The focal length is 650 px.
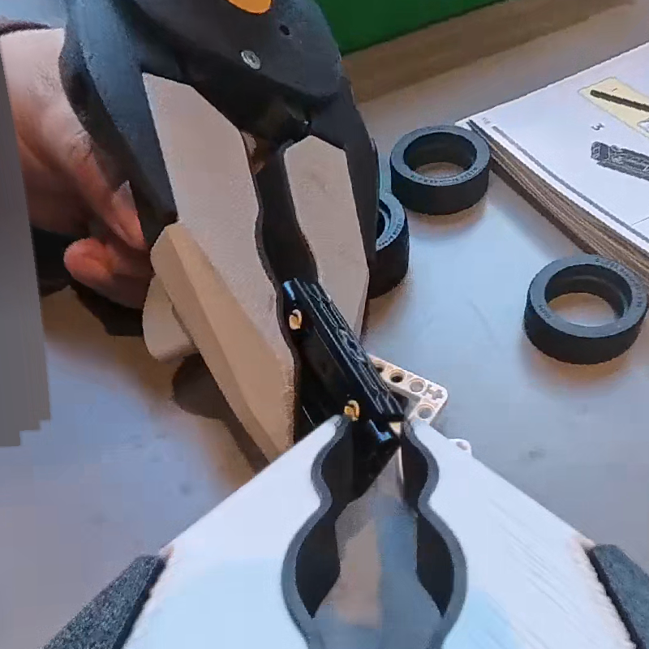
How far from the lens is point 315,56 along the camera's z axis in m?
0.23

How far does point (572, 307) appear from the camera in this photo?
0.835 feet

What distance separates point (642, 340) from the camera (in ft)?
0.78

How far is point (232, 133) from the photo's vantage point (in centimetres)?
19.5

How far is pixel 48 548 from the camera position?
21.4 centimetres

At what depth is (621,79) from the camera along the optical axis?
0.34 m

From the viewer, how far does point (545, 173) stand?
0.29 meters
